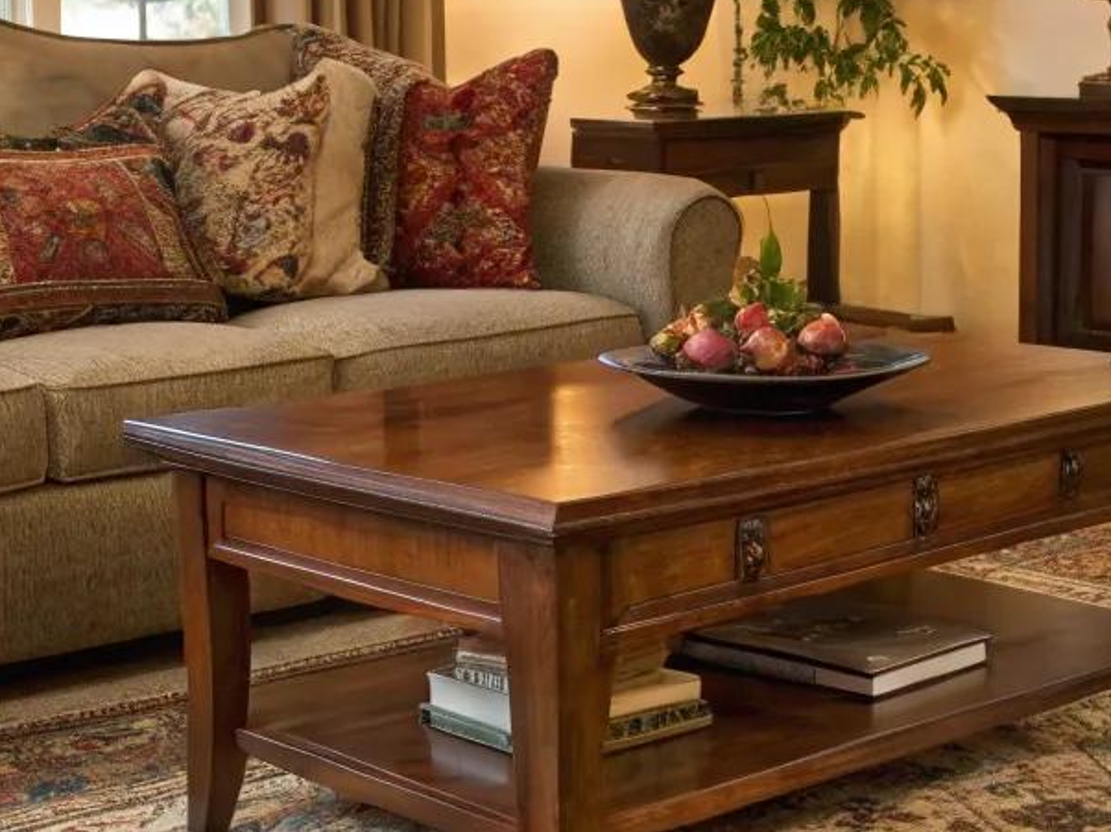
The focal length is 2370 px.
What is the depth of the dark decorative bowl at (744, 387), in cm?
277.3
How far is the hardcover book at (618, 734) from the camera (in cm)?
267.2
